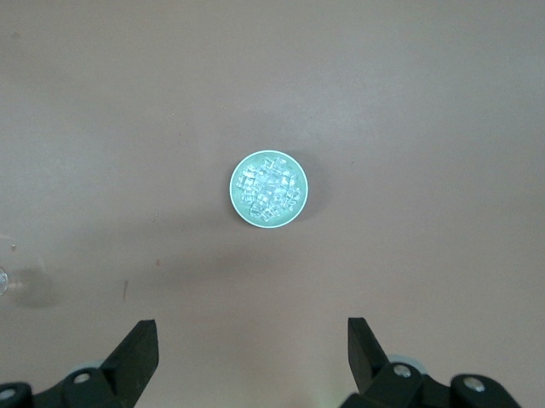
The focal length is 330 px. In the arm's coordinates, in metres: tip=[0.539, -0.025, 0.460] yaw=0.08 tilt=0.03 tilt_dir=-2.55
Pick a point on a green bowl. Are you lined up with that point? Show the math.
Green bowl: at (284, 212)
Going straight down, the gripper lands at: (271, 207)
Gap right in the image ≈ 0.023 m
Gap up in the image ≈ -0.010 m
Image right, in the arm's axes = (cos(yaw), sin(yaw)) = (cos(0.08), sin(0.08)) = (0.997, 0.080)
Image up, in the arm's axes = (-sin(yaw), cos(yaw)) = (-0.080, 0.997)
Move = gap right × image right + gap up × image up = 0.023 × (0.997, 0.080) + (-0.010) × (-0.080, 0.997) = (0.024, -0.008) m
Target = tip + move = (0.539, -0.025) + (0.024, -0.008) = (0.563, -0.033) m
Length of the move = √(0.024² + (-0.008)²) = 0.025 m
Lined up (within 0.02 m)? 0.025 ≥ 0.02, so no
